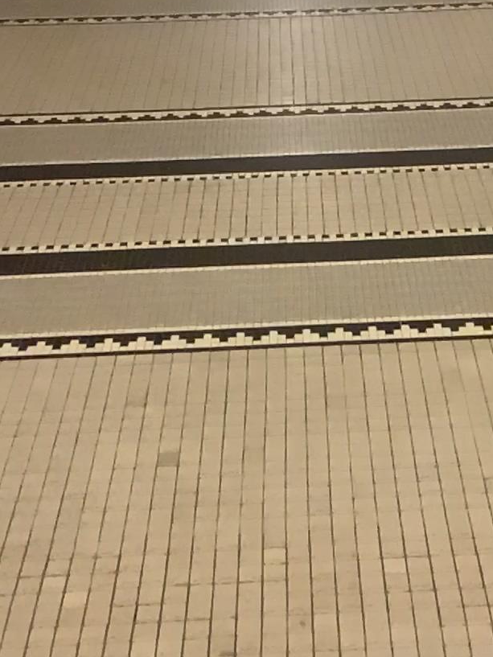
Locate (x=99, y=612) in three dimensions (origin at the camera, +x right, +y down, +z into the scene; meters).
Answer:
(-0.26, 0.50, 2.36)

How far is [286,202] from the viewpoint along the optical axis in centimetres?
377

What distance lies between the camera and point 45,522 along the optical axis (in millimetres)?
2587

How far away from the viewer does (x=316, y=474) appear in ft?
8.75

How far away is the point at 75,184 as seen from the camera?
3982mm

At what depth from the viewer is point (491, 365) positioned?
2962mm

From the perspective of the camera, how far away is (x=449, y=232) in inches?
139

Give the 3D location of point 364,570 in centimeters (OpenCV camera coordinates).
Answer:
(22, 44, 240)

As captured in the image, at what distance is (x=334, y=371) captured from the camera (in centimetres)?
299

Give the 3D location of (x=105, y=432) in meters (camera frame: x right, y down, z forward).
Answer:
(-0.30, 0.22, 2.85)

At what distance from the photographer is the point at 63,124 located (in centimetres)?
439

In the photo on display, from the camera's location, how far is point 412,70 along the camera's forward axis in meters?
4.60
